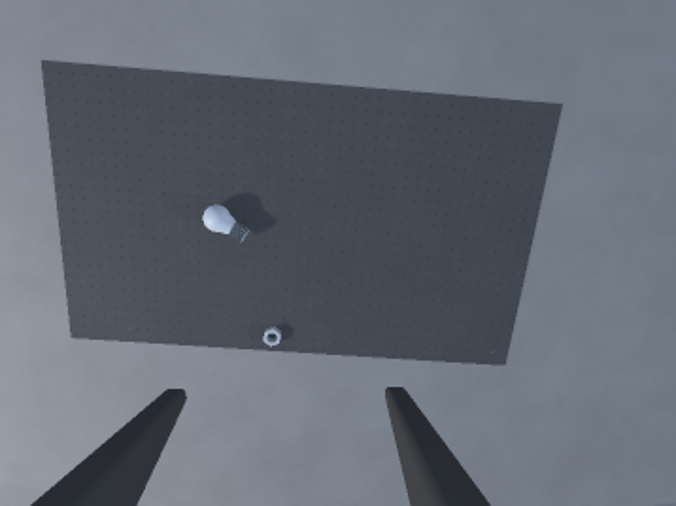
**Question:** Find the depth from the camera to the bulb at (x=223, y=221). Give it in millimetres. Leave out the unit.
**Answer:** 360

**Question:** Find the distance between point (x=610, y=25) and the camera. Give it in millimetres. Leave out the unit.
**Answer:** 364

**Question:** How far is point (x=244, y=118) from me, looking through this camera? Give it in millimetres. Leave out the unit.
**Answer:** 364

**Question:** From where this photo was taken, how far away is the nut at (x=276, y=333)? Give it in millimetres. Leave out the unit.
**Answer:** 396

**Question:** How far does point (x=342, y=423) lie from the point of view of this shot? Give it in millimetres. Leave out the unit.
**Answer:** 430

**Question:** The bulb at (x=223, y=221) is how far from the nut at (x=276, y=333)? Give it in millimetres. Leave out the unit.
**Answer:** 119

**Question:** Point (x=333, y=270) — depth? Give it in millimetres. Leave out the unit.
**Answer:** 395

